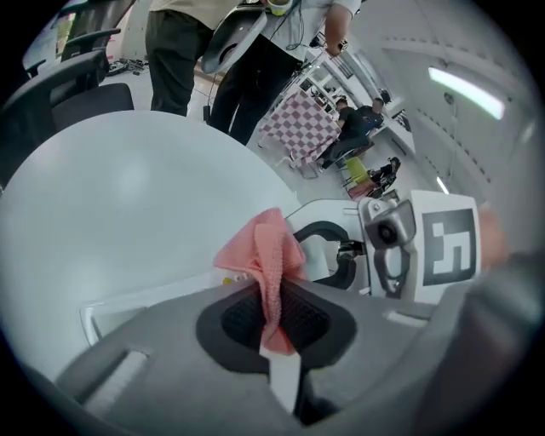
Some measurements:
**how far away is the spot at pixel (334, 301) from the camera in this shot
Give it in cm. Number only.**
6.1

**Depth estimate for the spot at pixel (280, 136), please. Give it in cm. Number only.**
130.9

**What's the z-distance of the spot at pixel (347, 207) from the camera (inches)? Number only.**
4.4

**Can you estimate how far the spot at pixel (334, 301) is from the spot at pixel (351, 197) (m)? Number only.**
3.221

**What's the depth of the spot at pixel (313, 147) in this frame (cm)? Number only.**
134.7

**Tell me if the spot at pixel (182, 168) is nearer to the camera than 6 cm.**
no

